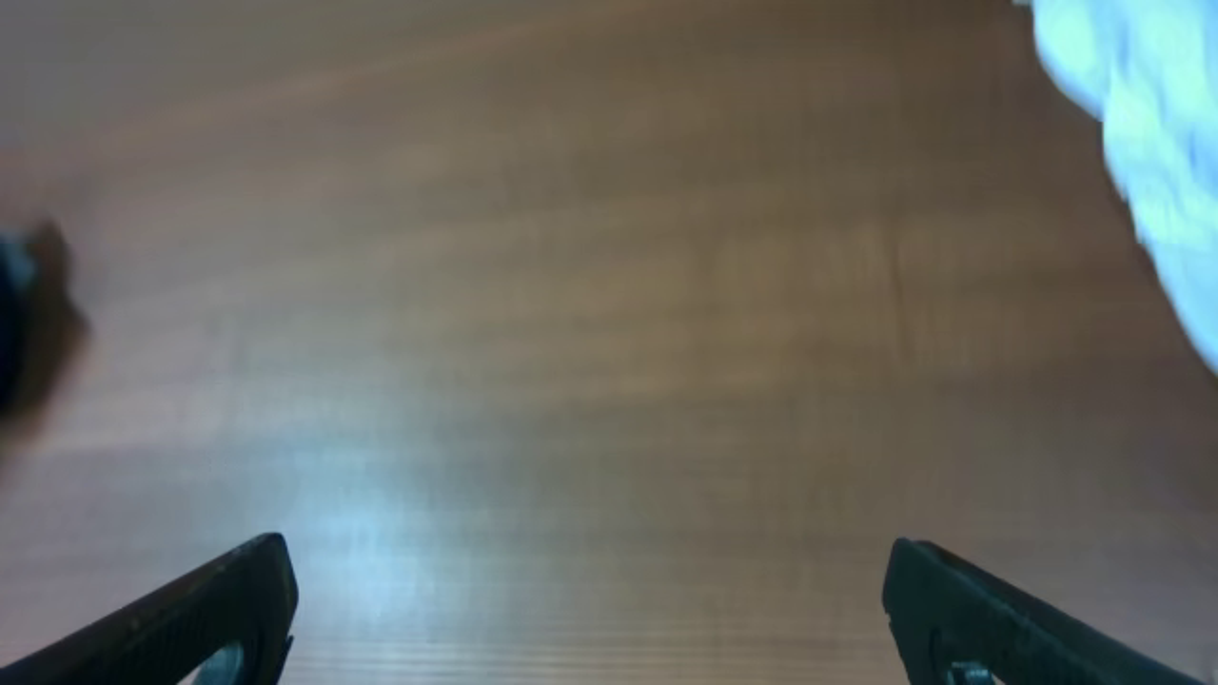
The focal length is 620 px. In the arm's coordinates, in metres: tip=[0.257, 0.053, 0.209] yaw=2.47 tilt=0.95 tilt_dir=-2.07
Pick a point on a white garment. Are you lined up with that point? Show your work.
White garment: pixel (1127, 48)
Where the gripper would land if lowered straight down: (714, 641)
Error right in the picture ≈ 0.261 m
Error up in the picture ≈ 0.303 m
Picture right, in the arm's axes = (cos(yaw), sin(yaw)) = (cos(2.47), sin(2.47)) = (-0.783, 0.622)
Picture up, in the arm's axes = (-sin(yaw), cos(yaw)) = (-0.622, -0.783)
Move = error right × picture right + error up × picture up = 0.261 × (-0.783, 0.622) + 0.303 × (-0.622, -0.783) = (-0.393, -0.075) m
New position = tip + move = (0.257, 0.053) + (-0.393, -0.075) = (-0.136, -0.022) m
Length of the move = √((-0.393)² + (-0.075)²) = 0.400 m
Lined up (within 0.02 m)? 0.400 ≥ 0.02, so no
